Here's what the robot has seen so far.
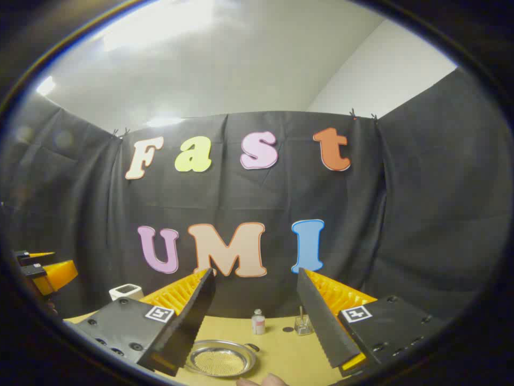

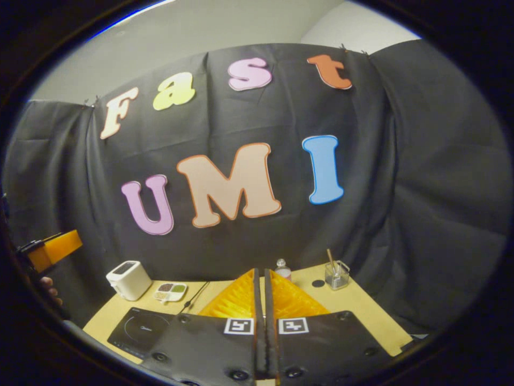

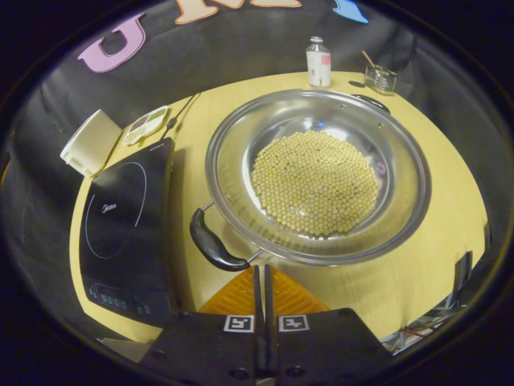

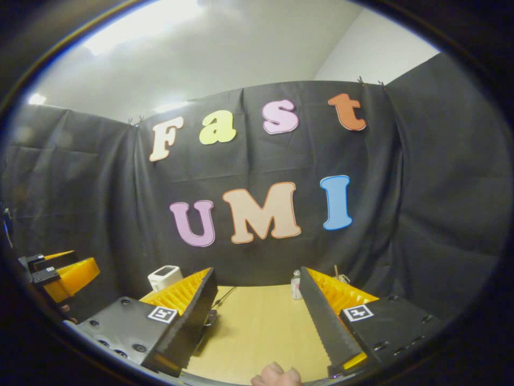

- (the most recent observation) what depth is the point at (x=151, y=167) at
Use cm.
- Roughly 96 cm.
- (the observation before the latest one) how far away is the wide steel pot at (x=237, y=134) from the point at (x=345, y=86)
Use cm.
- Roughly 42 cm.
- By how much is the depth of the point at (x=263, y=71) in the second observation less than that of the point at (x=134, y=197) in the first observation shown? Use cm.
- 24 cm.
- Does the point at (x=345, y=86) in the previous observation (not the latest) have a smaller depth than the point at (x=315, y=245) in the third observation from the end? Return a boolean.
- True
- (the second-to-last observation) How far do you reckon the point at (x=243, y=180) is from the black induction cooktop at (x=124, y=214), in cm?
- Roughly 20 cm.
